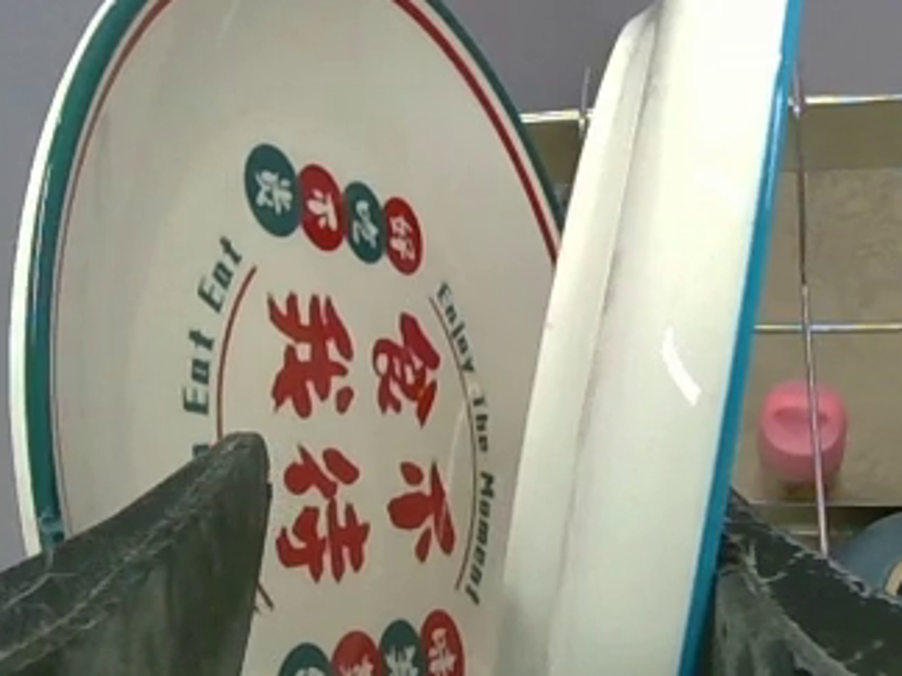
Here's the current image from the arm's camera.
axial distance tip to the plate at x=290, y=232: 7 cm
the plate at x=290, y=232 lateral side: left
